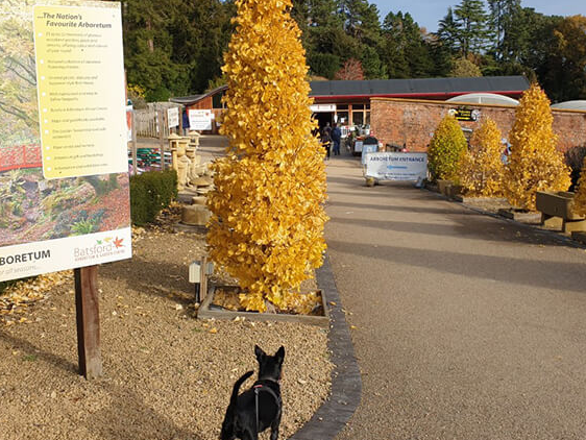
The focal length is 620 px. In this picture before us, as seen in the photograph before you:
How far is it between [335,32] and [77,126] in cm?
6358

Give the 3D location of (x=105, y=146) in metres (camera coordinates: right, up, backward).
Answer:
(-1.35, 0.53, -4.47)

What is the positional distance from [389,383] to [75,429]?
228cm

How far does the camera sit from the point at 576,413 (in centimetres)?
433

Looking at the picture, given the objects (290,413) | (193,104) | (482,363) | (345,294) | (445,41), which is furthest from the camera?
(445,41)

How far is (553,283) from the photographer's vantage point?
25.8 feet

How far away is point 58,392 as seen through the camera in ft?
14.7

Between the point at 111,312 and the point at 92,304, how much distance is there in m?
1.60

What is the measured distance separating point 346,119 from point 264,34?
1493 inches

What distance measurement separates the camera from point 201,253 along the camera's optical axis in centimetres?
908

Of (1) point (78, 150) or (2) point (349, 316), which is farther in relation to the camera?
(2) point (349, 316)

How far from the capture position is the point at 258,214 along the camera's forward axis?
6.00 metres

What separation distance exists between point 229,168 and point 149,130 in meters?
28.8

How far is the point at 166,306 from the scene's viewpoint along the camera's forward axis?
21.5 feet

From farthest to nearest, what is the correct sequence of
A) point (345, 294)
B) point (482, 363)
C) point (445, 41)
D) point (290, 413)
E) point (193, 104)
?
point (445, 41) → point (193, 104) → point (345, 294) → point (482, 363) → point (290, 413)

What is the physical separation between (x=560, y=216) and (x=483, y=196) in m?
4.80

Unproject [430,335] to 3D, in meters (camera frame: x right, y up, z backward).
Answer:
(1.30, -1.09, -6.00)

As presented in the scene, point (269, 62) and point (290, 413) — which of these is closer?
point (290, 413)

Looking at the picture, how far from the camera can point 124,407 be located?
14.1 ft

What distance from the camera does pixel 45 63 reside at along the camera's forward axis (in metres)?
4.15

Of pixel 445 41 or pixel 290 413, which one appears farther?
pixel 445 41

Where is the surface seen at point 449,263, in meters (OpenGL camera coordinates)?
(2.25, -0.61, -9.00)

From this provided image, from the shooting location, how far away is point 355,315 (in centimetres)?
662
